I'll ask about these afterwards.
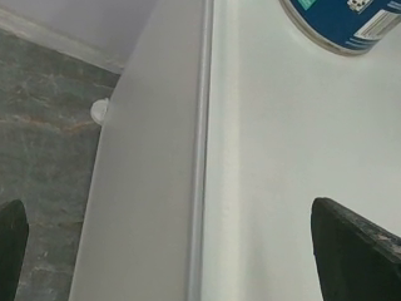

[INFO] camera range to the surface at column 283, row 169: 248mm
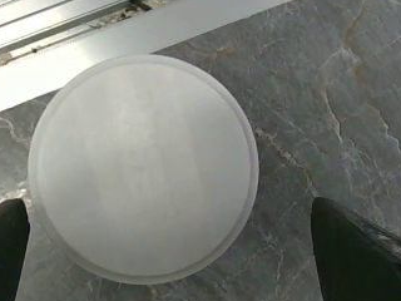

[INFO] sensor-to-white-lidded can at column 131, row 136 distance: 137mm
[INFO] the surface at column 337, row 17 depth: 222mm
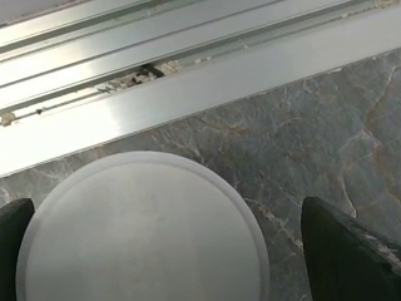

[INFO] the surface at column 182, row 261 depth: 125mm
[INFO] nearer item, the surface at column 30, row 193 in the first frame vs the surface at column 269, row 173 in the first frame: the surface at column 269, row 173 in the first frame
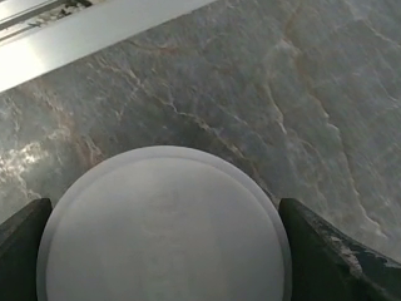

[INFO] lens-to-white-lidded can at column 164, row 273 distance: 120mm
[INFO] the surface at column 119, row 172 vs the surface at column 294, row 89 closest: the surface at column 119, row 172
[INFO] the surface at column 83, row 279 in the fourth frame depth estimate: 119mm
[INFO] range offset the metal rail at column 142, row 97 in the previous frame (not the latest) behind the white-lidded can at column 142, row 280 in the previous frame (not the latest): 92mm
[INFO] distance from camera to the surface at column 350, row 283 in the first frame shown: 116mm
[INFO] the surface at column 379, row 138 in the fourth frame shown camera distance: 235mm
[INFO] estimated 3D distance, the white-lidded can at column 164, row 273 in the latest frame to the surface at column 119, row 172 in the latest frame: 27mm
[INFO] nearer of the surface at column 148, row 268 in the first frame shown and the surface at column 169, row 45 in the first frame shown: the surface at column 148, row 268 in the first frame shown
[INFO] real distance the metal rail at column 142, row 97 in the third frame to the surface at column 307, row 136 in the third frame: 73mm
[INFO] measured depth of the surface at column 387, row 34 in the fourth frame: 236mm
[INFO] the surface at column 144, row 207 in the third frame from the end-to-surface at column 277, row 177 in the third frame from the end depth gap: 80mm
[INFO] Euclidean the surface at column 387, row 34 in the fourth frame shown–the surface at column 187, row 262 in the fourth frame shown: 169mm
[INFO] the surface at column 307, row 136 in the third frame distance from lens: 207mm
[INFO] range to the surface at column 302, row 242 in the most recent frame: 118mm
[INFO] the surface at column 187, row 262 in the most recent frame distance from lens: 121mm
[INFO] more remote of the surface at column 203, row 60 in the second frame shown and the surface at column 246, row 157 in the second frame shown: the surface at column 203, row 60 in the second frame shown
